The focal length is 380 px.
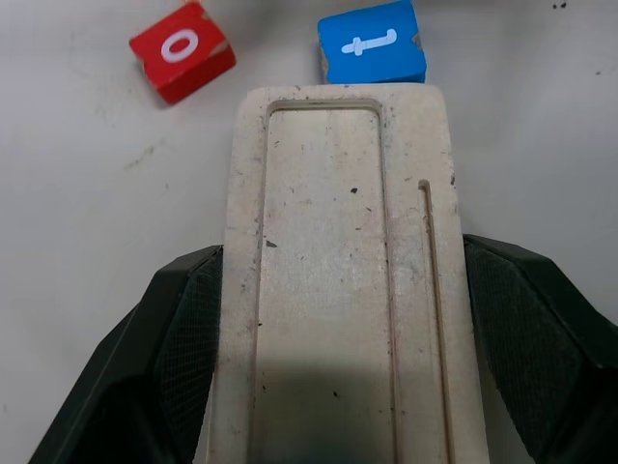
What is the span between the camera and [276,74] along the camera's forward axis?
0.13 meters

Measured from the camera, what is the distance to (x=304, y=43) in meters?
0.14

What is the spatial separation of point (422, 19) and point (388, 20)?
19mm

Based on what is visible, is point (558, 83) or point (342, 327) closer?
point (342, 327)

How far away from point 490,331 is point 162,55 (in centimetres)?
13.9

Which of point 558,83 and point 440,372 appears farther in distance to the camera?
point 558,83

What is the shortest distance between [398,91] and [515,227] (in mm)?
49

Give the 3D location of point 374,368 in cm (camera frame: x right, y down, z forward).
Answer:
(1.5, 3.0, 8.5)

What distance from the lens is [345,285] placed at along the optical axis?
0.09 m

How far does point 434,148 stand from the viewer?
10.1 centimetres

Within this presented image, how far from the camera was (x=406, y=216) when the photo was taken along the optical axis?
95mm

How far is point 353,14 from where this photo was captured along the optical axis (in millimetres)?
124

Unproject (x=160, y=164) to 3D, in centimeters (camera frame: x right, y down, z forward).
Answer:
(-5.2, -2.4, 13.3)

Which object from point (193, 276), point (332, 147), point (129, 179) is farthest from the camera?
point (129, 179)

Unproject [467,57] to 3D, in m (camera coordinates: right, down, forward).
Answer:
(0.052, -0.057, 0.122)

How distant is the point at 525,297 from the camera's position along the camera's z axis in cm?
6.8

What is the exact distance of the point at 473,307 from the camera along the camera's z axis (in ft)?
0.28

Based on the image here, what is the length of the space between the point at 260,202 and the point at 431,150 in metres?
0.05

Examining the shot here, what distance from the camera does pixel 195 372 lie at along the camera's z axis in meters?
0.07

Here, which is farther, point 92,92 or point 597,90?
point 92,92

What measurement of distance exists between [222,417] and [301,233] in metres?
0.05

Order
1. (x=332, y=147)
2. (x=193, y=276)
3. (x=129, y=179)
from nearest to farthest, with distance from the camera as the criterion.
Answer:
1. (x=193, y=276)
2. (x=332, y=147)
3. (x=129, y=179)

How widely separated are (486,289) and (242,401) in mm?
58
